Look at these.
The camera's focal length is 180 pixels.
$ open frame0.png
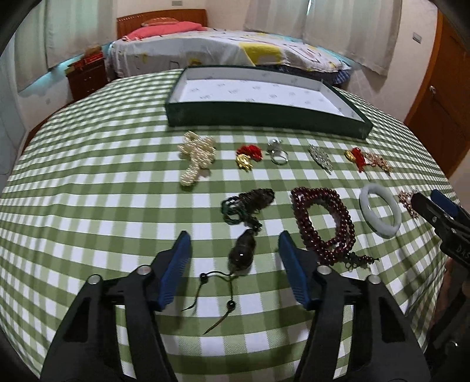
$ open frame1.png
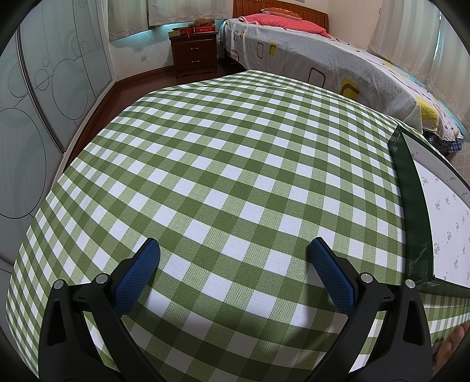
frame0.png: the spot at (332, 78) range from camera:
41.1in
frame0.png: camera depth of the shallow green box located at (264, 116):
8.6in
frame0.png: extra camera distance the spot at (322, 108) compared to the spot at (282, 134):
3.0in
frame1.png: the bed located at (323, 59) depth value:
19.0in
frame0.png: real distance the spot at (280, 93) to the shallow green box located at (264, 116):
5.9in
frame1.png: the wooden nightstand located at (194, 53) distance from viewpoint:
54.2in
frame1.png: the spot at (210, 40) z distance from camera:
51.2in
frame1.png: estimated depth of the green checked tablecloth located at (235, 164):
6.1in
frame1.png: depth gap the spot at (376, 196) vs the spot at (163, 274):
1.4in
